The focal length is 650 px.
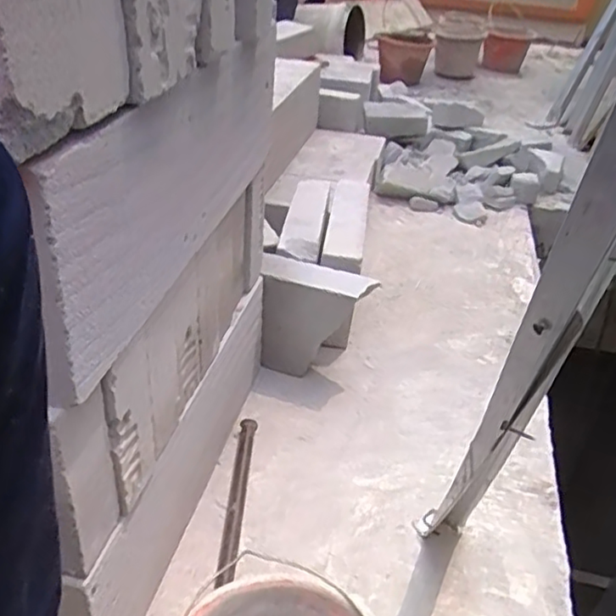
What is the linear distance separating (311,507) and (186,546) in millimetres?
184

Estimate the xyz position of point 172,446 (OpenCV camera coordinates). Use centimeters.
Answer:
(-16.4, 16.8, 78.3)

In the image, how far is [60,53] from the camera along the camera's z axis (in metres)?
0.393

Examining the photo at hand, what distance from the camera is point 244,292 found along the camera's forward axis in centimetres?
103.8

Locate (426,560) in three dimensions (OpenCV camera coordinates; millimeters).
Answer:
(160, 340, 874)

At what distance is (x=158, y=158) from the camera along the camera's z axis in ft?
1.896

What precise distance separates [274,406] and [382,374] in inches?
8.72

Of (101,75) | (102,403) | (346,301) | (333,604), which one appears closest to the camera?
(101,75)

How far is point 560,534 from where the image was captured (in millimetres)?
909

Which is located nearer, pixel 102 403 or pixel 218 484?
pixel 102 403

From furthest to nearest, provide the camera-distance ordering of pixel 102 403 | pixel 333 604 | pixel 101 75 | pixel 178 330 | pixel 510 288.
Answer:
1. pixel 510 288
2. pixel 178 330
3. pixel 333 604
4. pixel 102 403
5. pixel 101 75

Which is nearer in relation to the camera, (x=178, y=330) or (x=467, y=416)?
(x=178, y=330)

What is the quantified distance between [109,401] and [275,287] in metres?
0.539

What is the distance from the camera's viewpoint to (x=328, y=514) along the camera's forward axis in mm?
920

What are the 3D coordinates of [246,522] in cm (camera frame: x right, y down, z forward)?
(-8.6, 30.1, 90.9)

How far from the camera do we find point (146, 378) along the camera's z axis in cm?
65.9

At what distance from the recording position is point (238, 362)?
3.480 ft

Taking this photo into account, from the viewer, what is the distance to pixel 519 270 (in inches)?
60.72

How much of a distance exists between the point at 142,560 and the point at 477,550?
1.470 feet

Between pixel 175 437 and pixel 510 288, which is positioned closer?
pixel 175 437

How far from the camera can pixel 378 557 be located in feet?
2.837

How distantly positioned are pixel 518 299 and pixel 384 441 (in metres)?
0.554

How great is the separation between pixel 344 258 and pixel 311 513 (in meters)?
0.449
